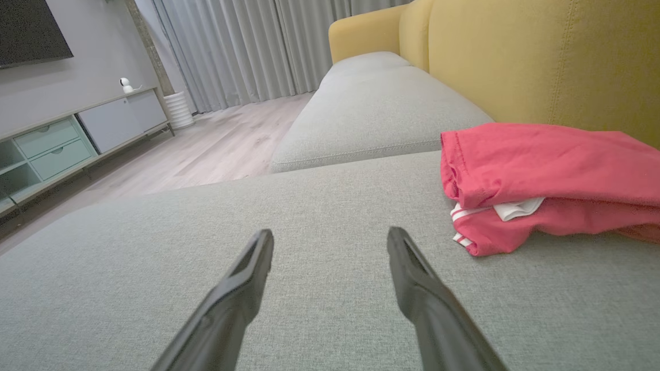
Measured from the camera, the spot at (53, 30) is 2.13 m away.
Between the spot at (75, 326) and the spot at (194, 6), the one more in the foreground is the spot at (75, 326).
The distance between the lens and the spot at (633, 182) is 0.21 m.
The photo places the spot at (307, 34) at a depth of 3.48 m.
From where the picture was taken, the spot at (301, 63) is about 3.63 m away.
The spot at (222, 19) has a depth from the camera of 3.50 m.
